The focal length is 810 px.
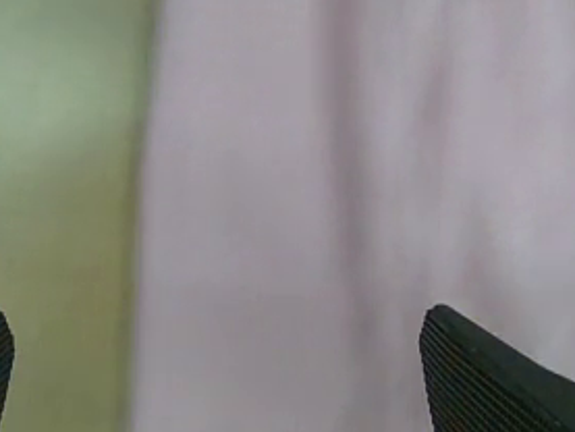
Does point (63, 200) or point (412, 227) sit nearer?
point (63, 200)

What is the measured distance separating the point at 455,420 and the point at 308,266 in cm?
18.1

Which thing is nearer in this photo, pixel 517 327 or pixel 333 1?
pixel 333 1

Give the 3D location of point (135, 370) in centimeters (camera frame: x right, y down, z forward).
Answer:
(-5.7, 5.8, 30.1)

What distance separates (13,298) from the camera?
287 millimetres

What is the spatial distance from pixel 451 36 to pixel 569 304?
4.69 inches

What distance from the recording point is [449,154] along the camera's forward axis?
12.50 inches

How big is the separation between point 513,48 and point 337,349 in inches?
5.33

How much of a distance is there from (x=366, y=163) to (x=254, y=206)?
46 millimetres

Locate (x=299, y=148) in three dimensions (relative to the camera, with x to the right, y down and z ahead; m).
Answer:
(0.004, -0.025, 0.304)

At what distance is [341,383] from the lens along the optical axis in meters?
0.319

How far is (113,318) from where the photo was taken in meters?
0.296

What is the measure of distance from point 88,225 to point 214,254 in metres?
0.048

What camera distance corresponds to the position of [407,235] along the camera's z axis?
31.8 cm

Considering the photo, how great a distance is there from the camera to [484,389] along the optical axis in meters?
0.115

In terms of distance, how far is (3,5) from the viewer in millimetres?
277

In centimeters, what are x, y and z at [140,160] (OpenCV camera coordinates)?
(-5.4, -2.0, 29.2)

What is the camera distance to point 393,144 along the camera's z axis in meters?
0.312

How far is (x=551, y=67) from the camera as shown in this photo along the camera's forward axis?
32.5 centimetres

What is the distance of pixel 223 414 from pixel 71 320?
68mm
